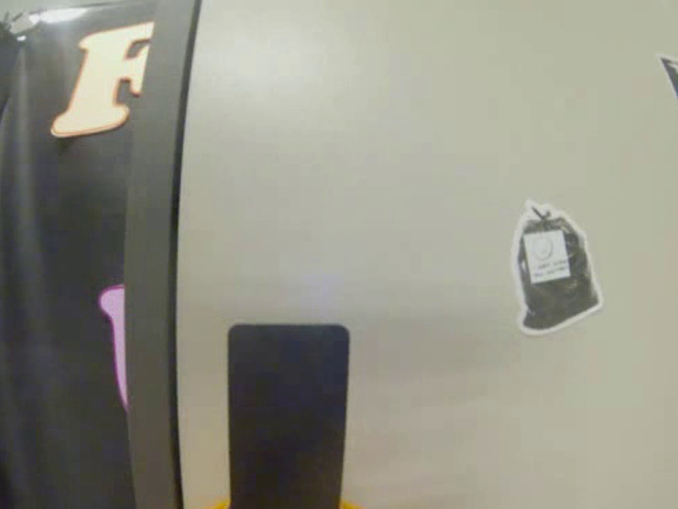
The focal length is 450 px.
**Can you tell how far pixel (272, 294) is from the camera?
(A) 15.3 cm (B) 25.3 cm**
A

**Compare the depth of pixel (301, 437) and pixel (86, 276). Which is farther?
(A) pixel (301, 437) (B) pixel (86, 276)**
B

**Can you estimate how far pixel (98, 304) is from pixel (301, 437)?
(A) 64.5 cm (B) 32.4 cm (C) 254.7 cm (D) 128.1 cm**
A

